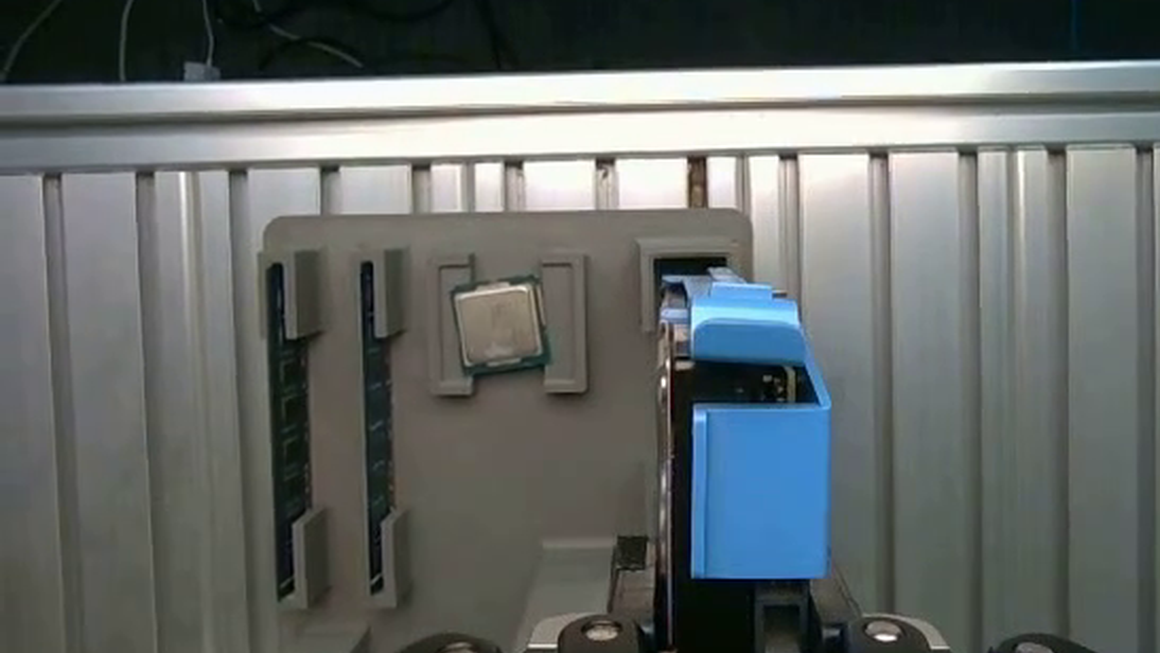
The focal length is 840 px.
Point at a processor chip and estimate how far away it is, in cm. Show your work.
Position in the image: (501, 329)
Endpoints: (494, 283), (506, 369)
Size in the image = sqrt((506 - 494)**2 + (369 - 283)**2) = 87 px
True size ~ 3.6 cm
Distance from the camera = focal length * true size / size in the image = 840 * 3.6 / 87 = 34.8 cm
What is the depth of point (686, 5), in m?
1.187
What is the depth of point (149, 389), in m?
0.362
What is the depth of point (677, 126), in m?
0.365
